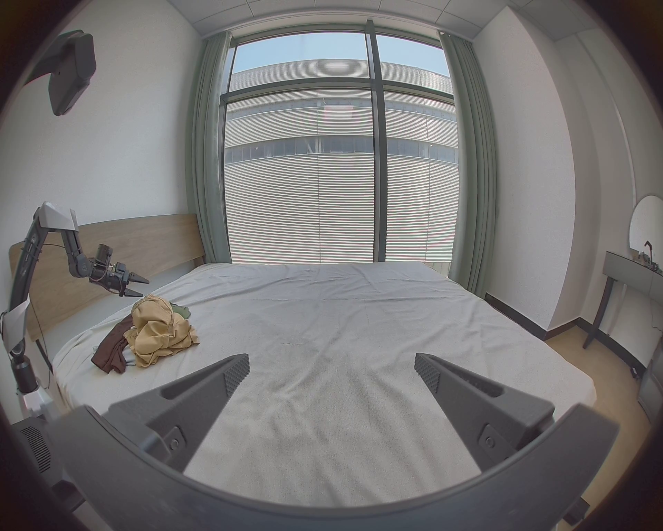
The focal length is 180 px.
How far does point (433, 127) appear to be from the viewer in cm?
123.7

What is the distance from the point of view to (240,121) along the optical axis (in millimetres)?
1303

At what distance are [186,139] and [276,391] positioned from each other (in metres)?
2.028

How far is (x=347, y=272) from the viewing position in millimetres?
1205

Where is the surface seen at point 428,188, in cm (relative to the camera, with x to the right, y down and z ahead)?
(85.3, -66.9, 136.8)

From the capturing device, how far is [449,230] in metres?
1.439

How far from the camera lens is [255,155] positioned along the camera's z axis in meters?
1.390

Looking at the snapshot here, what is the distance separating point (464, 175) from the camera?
1.200 m

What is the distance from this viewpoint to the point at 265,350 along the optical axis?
499 millimetres

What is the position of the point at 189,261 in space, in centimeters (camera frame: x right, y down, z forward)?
(-122.8, -4.0, 130.0)

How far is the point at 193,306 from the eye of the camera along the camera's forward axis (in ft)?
2.378

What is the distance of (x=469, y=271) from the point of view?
1380 millimetres

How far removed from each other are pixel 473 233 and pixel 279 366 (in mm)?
1723

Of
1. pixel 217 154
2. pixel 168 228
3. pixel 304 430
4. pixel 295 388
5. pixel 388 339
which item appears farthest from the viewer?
pixel 217 154

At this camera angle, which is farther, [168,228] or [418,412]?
[168,228]

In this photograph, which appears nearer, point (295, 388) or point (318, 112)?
point (295, 388)

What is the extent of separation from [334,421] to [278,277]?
936 millimetres

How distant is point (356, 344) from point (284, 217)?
1302 millimetres

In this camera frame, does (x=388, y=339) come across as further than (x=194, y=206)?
No

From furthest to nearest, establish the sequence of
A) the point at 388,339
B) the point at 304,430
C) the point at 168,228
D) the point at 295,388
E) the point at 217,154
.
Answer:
the point at 217,154 → the point at 168,228 → the point at 388,339 → the point at 295,388 → the point at 304,430

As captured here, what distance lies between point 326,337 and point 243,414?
0.329 metres

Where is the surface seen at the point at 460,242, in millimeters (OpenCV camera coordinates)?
(1129, -203, 1346)

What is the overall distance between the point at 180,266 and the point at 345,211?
1471 mm
